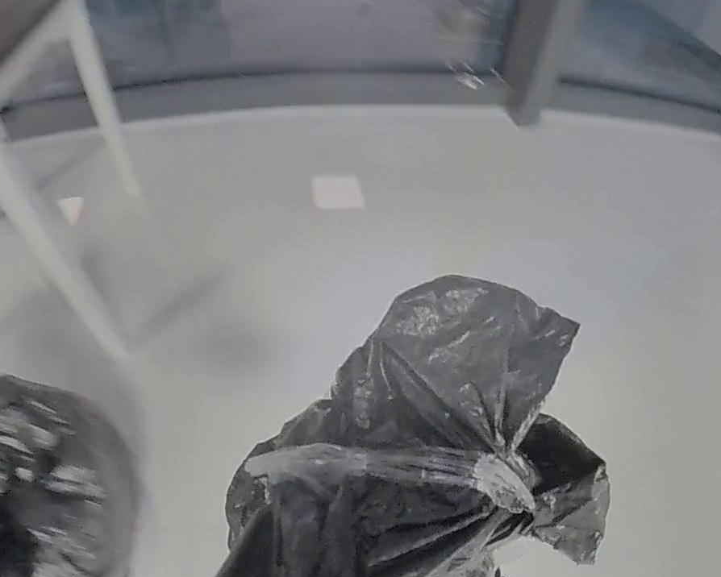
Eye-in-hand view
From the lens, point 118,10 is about 72 centimetres away.
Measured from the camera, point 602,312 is 67 centimetres away.
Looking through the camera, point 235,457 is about 48 centimetres away.
